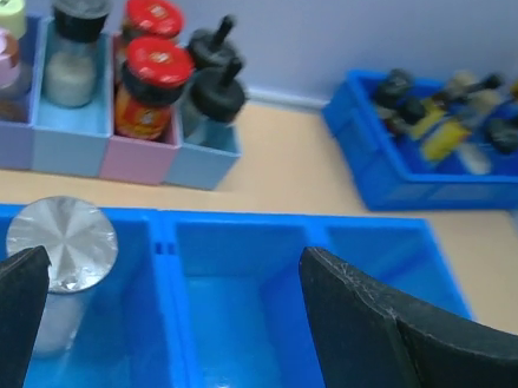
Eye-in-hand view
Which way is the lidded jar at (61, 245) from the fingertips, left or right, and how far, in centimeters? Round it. Measured left/right from the fingertips, the lidded jar at (61, 245) sits 7 centimeters left.
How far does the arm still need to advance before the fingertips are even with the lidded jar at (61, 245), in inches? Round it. Along where the gripper points, the separation between its tips and the lidded jar at (61, 245) is 3 inches.
